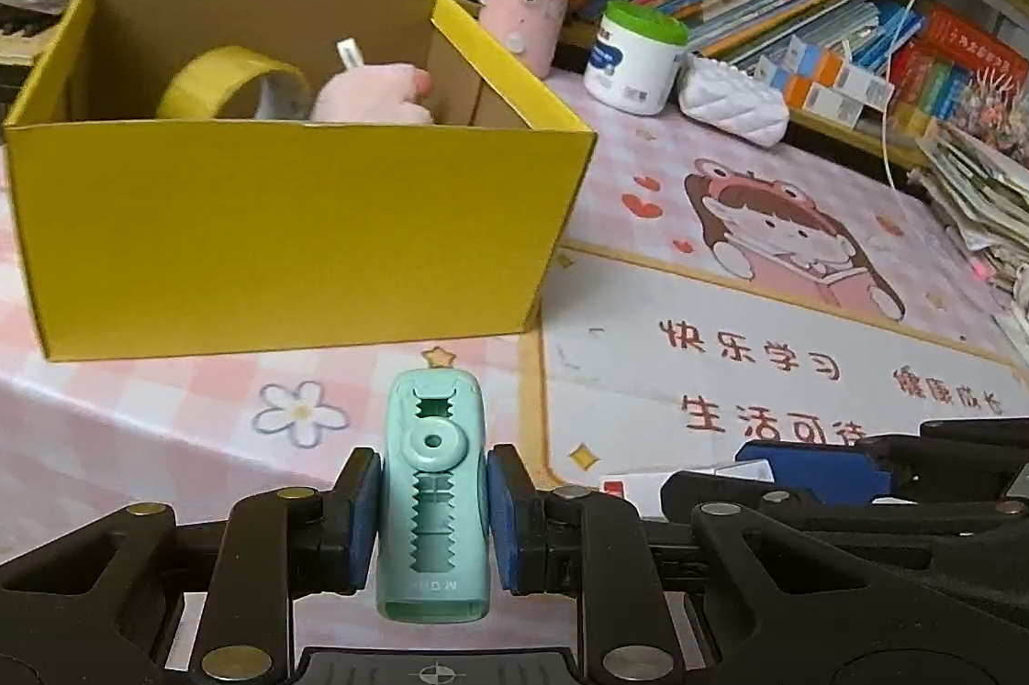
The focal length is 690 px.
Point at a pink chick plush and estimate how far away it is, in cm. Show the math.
Position in the image: (369, 93)
Edge pixels: (318, 93), (427, 93)
Size in pixels = 427 − 318 = 109 px
Physical size ≈ 6.7 cm
Depth = focal length × physical size / size in pixels = 690 × 6.7 / 109 = 42.4 cm
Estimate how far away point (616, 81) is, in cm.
66.3
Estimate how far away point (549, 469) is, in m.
0.298
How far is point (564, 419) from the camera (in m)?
0.324
